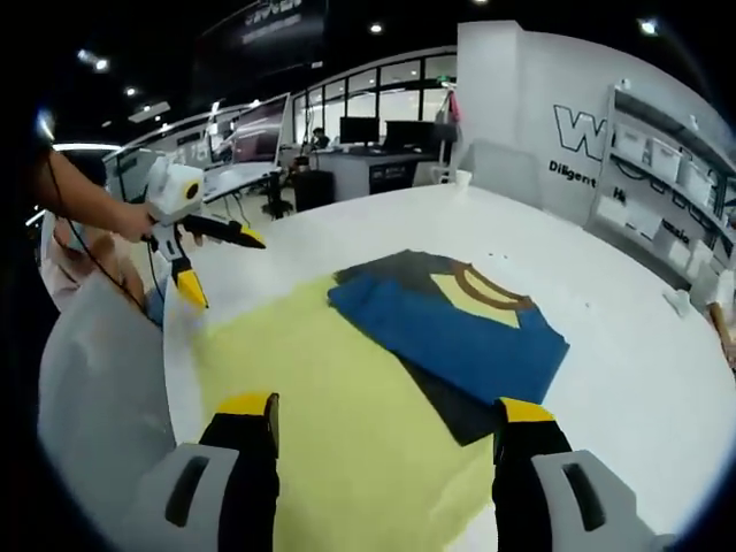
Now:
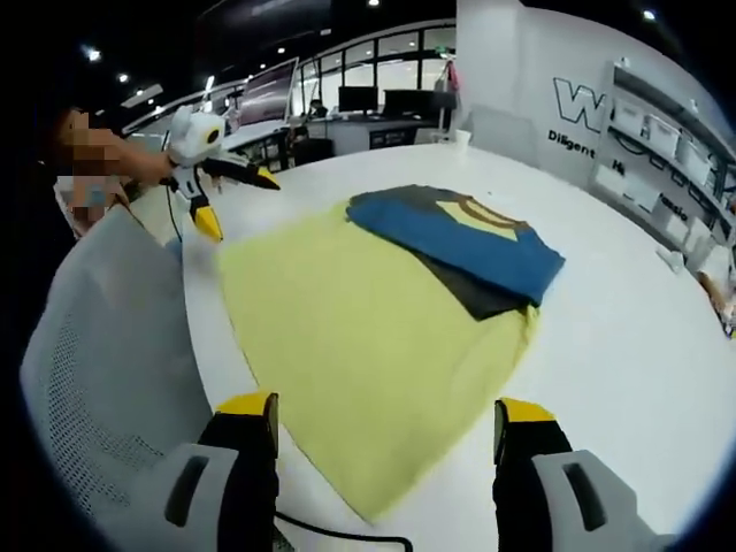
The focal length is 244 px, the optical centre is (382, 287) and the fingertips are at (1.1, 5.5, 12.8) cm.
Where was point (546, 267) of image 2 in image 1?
[547, 363]
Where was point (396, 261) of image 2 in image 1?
[377, 368]
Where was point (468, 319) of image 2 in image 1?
[452, 443]
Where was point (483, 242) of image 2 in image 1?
[479, 335]
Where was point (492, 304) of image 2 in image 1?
[479, 425]
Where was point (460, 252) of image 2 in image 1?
[451, 355]
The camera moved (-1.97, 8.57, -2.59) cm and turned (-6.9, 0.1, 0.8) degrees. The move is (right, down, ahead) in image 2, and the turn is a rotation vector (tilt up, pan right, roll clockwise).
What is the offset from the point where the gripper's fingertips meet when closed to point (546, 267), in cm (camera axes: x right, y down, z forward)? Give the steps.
Match in image 1: (547, 363)
Lens distortion: too large to triangulate
Estimated depth ≈ 27.2 cm
Right of the camera ≈ 22.0 cm
Down from the camera ≈ -2.7 cm
From the fingertips = (right, down, depth) − fingertips = (22.0, -2.7, 27.2) − (1.1, 5.5, 12.8) = (20.9, -8.2, 14.4) cm
Between the fingers? no
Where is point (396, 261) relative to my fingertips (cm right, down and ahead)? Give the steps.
Match in image 1: (377, 368)
Lens distortion: small
With the camera's turn undone = (377, 368) rotated by (6.9, -0.1, -0.8) degrees = (378, 337)
Disparity in y = 337 − 261 = 76 px
Pixels from centre = 337 − 287 = 50 px
Depth = (focal length × move down − pixels from centre × move ahead) / disparity = (244 × 8.57 − 50 × (-2.59)) / 76 = (2091.08 − (-129.5)) / 76 = 2220.58 / 76 = 29.2 cm
Right of the camera = (x − centre x) × depth / focal length = (396 − 382) × 29.2 / 244 = 1.7 cm
Down from the camera = (y − centre y) × depth / focal length = (261 − 287) × 29.2 / 244 = -3.1 cm
From the fingertips = (right, down, depth) − fingertips = (1.7, -3.1, 29.2) − (1.1, 5.5, 12.8) = (0.6, -8.6, 16.4) cm
Between the fingers? no
